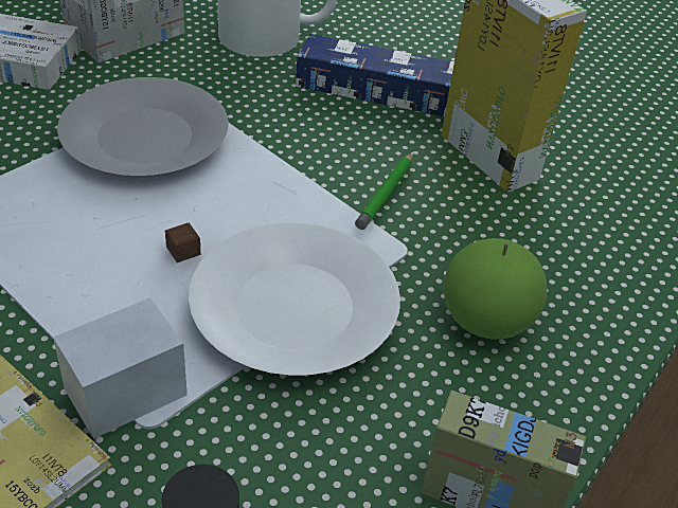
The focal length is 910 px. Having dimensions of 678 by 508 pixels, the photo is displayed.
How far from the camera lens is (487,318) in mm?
625

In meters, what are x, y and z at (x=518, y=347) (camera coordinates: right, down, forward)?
(0.130, 0.068, 0.660)

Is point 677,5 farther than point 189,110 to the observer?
Yes

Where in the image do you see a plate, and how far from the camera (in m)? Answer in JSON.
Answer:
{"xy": [142, 126], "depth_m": 0.810}

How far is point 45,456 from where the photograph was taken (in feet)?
1.828

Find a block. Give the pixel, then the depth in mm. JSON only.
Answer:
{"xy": [122, 366], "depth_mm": 553}

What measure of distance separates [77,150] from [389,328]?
31.3 centimetres

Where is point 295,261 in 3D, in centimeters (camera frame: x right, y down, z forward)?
(-3.4, 0.6, 69.7)

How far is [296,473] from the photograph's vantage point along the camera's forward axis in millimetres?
571

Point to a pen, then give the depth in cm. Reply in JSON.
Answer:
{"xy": [384, 193], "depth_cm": 75.7}

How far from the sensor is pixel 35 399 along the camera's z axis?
58.7cm

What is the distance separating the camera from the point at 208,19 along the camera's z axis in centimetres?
96.5

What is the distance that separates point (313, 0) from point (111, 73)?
254 mm

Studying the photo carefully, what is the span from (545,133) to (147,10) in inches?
15.97

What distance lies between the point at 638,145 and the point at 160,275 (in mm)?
461

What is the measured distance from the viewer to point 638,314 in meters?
0.692

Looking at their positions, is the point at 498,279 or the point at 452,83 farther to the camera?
the point at 452,83

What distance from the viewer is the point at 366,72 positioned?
2.800 feet

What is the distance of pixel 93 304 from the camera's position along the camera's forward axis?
2.161ft

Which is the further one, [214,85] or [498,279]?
[214,85]
